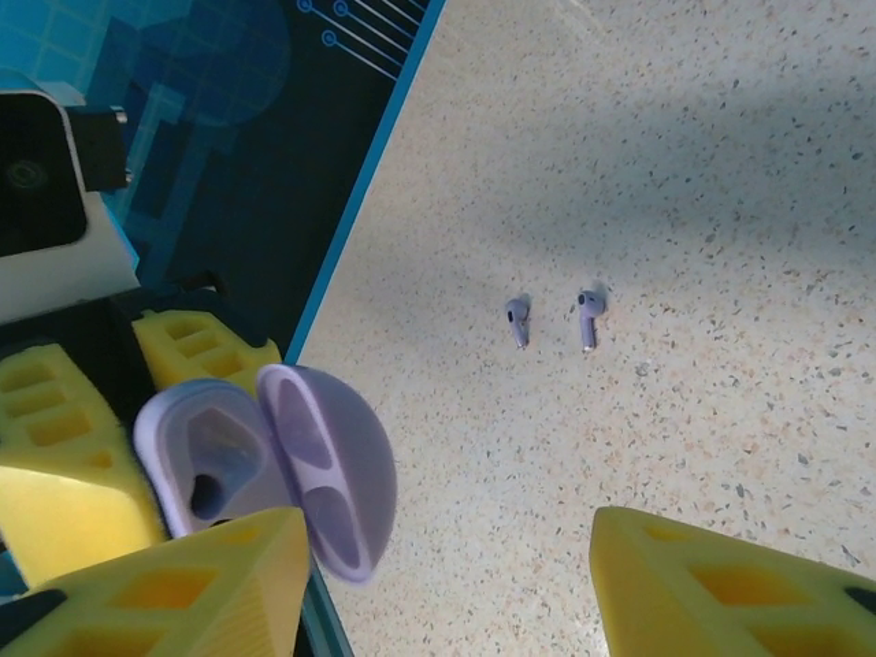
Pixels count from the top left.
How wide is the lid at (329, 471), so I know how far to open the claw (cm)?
I'd put it at 2.2 cm.
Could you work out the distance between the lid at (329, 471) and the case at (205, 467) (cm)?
Estimated: 2.4 cm.
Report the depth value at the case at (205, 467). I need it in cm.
Depth: 10.1 cm.
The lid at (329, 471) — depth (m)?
0.100 m.
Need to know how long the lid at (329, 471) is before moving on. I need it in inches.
I'd say 1.6 in.
